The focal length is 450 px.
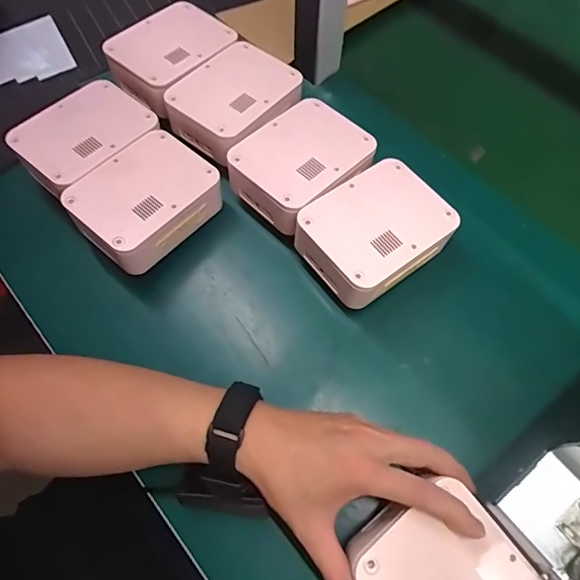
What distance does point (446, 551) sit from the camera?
11.82 inches

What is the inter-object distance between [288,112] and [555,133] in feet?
1.036

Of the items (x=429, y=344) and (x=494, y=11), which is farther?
(x=494, y=11)

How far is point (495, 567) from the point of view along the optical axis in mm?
299

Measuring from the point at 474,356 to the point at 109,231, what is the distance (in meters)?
0.352

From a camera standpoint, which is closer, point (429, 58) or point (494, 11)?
point (429, 58)

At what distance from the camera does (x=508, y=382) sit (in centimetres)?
41.3

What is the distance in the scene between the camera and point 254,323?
0.430 meters

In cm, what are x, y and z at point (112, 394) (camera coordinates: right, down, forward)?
(-13.6, 8.0, 34.6)

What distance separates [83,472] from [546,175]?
55.1cm

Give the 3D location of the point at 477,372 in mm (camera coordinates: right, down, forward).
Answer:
(171, 75, 412)

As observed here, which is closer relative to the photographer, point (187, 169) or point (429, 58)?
point (187, 169)

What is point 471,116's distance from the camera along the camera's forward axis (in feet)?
1.706

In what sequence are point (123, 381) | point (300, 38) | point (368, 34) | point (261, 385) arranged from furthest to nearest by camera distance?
1. point (368, 34)
2. point (300, 38)
3. point (261, 385)
4. point (123, 381)

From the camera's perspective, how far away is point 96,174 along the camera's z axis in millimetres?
439

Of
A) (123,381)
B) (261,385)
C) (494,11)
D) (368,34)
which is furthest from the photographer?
(494,11)

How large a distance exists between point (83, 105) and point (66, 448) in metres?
0.354

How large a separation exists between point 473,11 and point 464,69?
0.153 m

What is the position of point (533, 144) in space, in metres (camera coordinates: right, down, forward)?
(0.279, -0.167, 0.517)

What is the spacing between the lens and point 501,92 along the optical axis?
53.8 cm

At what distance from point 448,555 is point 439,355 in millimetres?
165

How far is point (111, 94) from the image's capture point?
1.611 feet

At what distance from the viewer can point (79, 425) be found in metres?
0.333
